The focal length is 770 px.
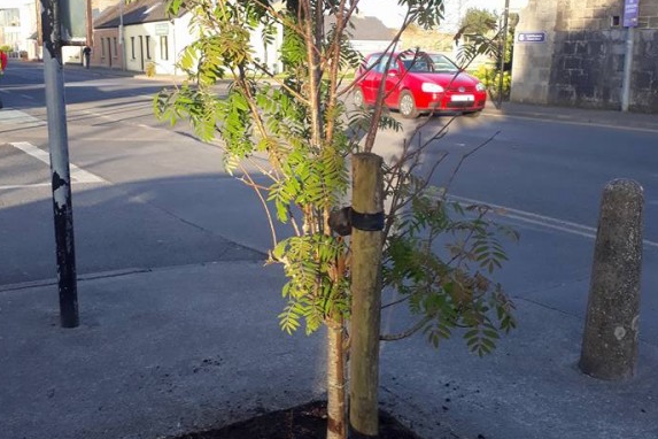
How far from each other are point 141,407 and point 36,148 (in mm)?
11350

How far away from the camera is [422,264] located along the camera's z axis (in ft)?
9.81

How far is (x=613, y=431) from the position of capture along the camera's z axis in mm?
3659

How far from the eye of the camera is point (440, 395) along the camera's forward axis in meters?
4.00

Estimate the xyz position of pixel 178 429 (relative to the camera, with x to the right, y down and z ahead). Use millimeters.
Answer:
(-696, 970, 3587)

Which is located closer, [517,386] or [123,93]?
[517,386]

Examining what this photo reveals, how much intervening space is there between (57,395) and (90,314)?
51.4 inches

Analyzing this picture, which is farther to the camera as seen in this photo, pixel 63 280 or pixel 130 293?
pixel 130 293

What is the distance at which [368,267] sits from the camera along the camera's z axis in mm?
2646

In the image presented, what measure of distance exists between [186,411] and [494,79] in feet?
80.0

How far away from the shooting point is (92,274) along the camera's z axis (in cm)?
626

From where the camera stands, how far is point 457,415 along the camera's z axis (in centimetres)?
379

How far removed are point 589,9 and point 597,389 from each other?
20.0 meters

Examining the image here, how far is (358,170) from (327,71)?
59 centimetres

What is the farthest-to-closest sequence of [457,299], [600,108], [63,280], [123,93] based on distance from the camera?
1. [123,93]
2. [600,108]
3. [63,280]
4. [457,299]

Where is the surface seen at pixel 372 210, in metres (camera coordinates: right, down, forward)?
(0.15, -0.03, 2.62)

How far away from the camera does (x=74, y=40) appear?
4.66m

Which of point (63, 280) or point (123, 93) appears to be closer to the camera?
point (63, 280)

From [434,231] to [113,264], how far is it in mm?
4228

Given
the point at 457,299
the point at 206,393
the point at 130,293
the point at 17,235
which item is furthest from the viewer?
the point at 17,235

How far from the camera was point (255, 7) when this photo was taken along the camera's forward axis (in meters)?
3.04

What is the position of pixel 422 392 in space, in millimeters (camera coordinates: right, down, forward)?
(487, 904, 4044)

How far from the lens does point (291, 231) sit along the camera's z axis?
315 inches
